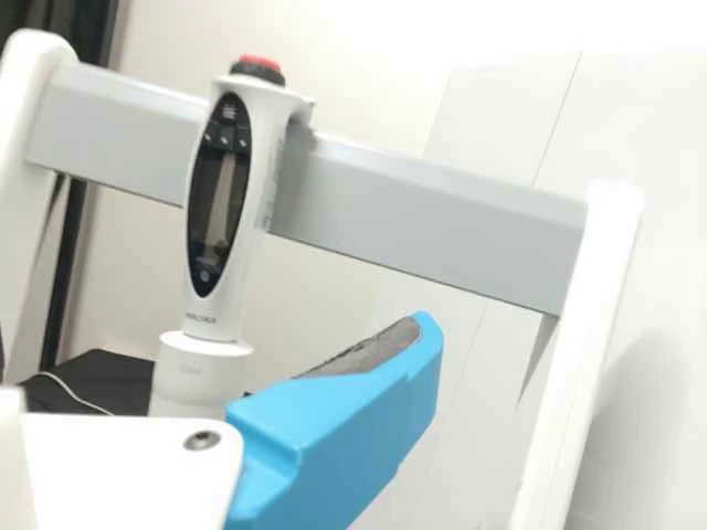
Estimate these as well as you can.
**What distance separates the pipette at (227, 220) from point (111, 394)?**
Approx. 895 millimetres

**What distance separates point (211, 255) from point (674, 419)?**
Approx. 224 millimetres

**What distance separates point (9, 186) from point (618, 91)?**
Approx. 325 millimetres

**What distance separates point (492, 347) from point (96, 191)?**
Approx. 1029 millimetres

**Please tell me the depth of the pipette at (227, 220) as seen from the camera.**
Approx. 194 millimetres

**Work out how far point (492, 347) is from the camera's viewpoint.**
Approx. 333 millimetres

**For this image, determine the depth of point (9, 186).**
Approx. 230 millimetres

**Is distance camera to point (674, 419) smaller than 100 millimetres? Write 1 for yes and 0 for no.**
0

